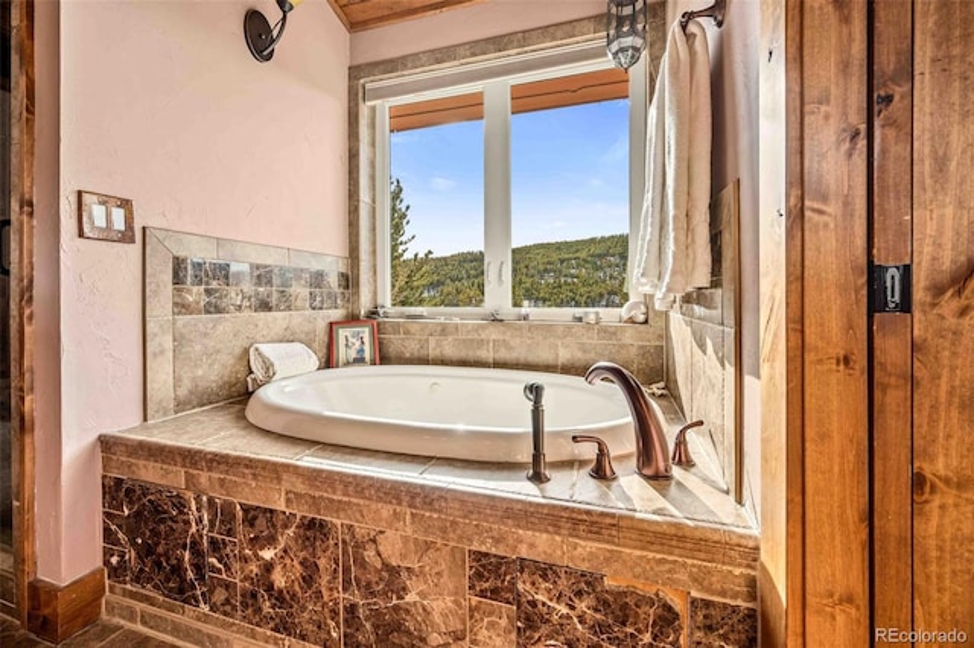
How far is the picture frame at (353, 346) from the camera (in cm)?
239.8
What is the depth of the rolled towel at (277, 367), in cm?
188.1
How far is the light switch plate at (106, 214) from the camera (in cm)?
133.4
